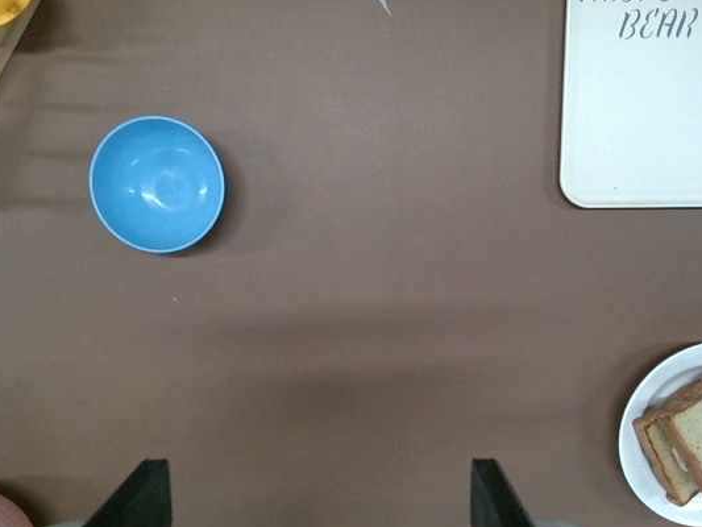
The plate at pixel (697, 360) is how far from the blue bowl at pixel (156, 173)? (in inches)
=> Around 24.7 in.
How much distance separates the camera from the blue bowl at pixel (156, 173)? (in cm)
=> Around 53.7 cm.
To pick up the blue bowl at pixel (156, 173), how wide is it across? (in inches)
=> Around 5.1 in.
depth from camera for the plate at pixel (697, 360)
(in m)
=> Around 0.565 m.
